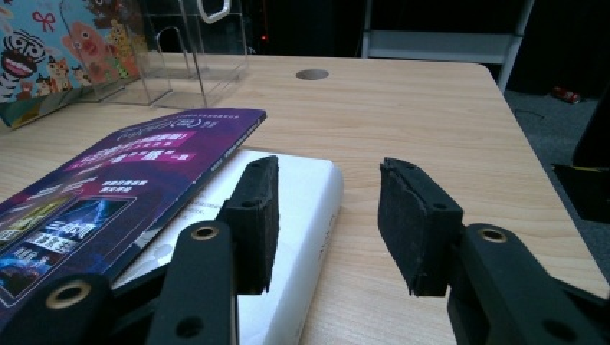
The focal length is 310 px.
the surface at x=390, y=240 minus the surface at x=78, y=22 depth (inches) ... -12.4
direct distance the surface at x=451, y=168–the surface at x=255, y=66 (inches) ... 14.3
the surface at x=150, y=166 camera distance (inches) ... 8.2
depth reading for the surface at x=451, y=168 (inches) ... 10.6
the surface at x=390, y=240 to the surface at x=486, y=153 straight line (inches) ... 9.4
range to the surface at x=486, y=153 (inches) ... 11.2
